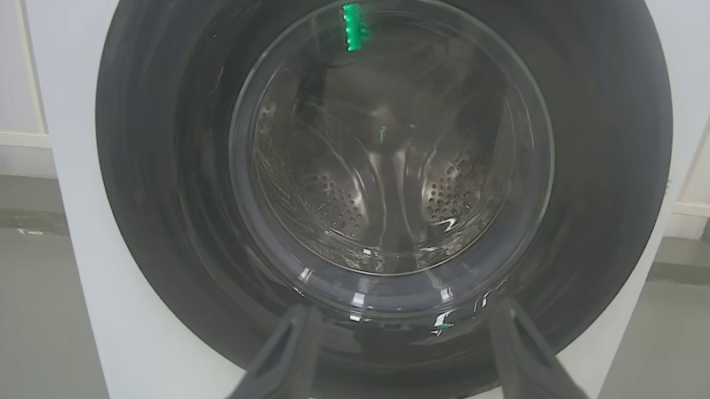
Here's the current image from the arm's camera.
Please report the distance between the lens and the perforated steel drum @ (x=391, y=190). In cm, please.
The camera is 44 cm from the perforated steel drum @ (x=391, y=190).

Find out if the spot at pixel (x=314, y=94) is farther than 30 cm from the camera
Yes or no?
Yes

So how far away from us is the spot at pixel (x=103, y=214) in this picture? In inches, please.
I'd say 16 in.

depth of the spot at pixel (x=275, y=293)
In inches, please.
Somewhere near 17 in.

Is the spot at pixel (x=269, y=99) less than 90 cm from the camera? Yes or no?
Yes

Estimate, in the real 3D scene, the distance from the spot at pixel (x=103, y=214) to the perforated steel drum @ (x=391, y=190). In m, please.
About 0.26 m apart.

